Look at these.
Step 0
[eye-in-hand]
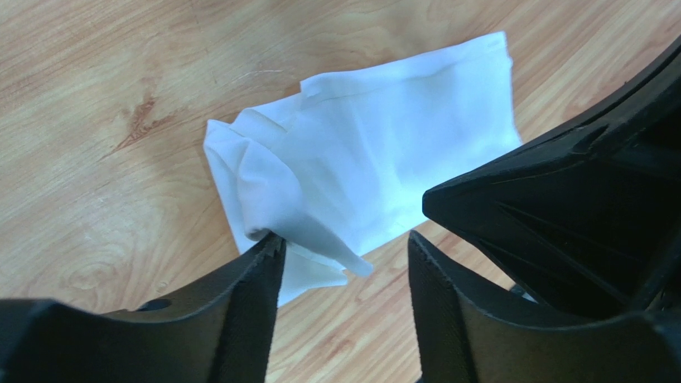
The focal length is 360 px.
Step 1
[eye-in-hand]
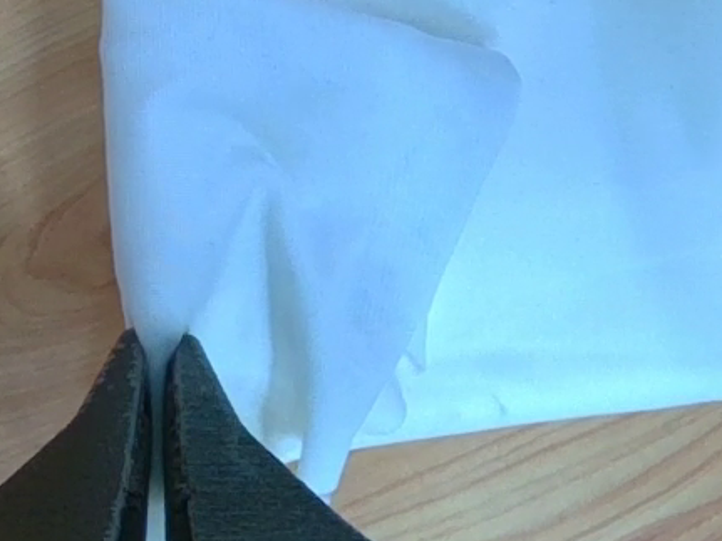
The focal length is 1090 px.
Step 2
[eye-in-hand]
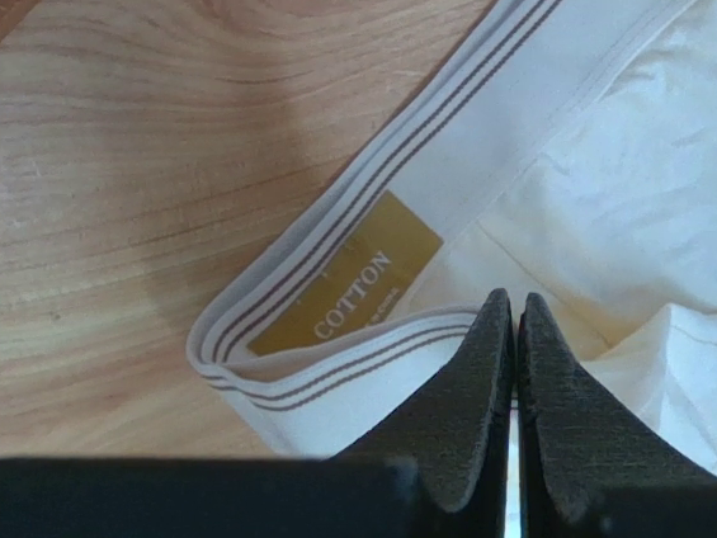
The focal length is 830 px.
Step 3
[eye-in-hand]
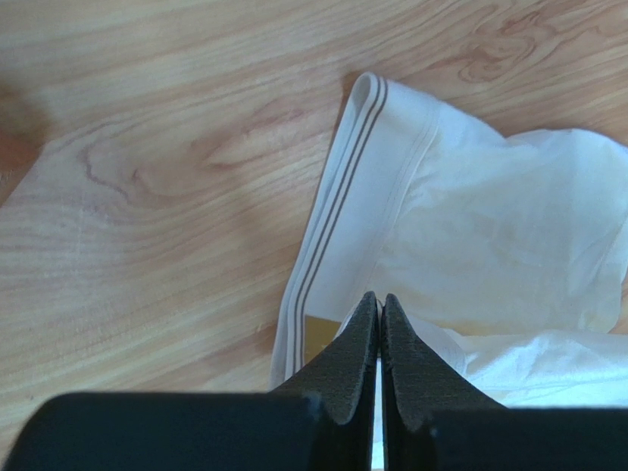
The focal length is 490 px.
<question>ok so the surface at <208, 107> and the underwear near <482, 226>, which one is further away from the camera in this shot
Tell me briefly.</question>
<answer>The underwear near <482, 226>.</answer>
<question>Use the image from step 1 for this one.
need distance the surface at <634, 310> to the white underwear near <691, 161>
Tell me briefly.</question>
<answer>Roughly 2.7 cm.</answer>
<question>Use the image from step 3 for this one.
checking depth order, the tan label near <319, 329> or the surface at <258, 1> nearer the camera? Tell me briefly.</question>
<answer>That would be the surface at <258, 1>.</answer>
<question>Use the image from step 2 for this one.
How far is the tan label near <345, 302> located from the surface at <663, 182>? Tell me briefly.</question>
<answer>Best guess: 10.6 cm.</answer>
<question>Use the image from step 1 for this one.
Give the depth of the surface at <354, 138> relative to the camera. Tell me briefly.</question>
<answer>It's roughly 15.8 cm from the lens.</answer>
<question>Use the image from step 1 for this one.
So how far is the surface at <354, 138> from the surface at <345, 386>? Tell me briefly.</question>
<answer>roughly 3.9 cm</answer>
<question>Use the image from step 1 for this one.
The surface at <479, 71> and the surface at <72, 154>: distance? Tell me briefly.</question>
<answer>approx 6.1 cm</answer>
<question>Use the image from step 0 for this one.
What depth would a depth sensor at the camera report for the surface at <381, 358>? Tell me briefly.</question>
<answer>20.6 cm, roughly.</answer>
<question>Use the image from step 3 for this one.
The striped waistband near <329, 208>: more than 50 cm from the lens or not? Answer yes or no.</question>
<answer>No.</answer>
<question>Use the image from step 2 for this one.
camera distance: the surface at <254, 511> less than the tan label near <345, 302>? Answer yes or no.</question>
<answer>Yes.</answer>
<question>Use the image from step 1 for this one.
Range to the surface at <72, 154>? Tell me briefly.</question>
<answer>It's roughly 15.8 cm from the lens.</answer>
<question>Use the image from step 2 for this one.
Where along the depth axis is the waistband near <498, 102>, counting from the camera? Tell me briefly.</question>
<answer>About 22.8 cm.</answer>
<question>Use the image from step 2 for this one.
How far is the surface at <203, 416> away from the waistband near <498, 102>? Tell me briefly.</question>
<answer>Straight line: 12.1 cm.</answer>
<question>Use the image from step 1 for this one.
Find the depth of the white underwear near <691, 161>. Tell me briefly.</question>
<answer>Roughly 18.9 cm.</answer>
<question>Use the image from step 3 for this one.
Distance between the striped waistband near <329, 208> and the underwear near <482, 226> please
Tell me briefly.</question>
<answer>8.7 cm or so.</answer>
